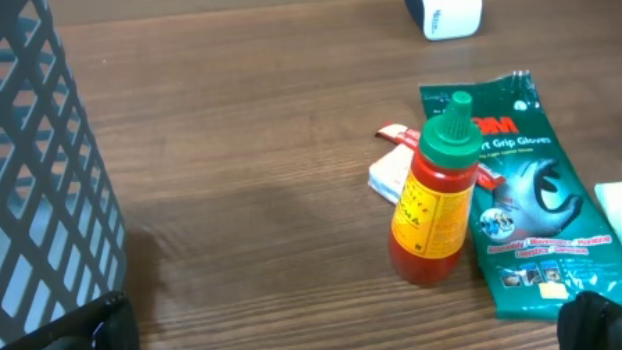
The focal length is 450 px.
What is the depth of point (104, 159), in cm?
48.0
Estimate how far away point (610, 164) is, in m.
0.489
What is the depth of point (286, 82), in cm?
58.2
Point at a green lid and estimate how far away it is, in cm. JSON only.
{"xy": [451, 140], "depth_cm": 28.7}
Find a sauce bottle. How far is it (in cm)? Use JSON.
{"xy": [429, 222], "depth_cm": 32.6}
